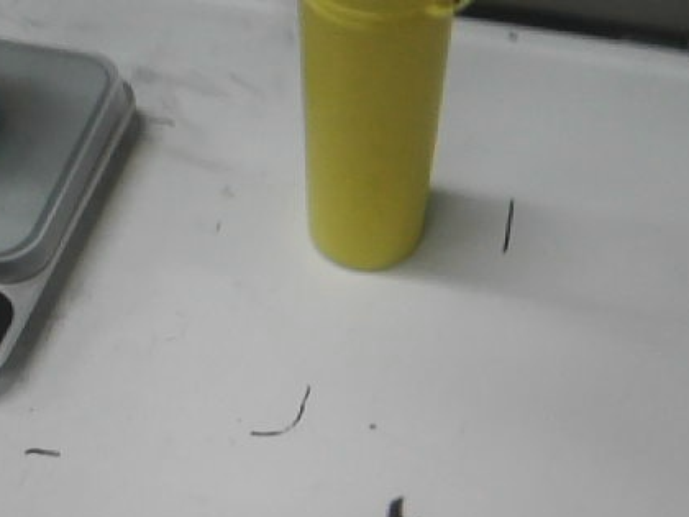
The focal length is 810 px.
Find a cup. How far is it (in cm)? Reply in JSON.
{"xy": [374, 53], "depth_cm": 30.3}
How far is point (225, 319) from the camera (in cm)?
40.6
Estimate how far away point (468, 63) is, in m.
0.515
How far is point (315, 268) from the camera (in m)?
0.425
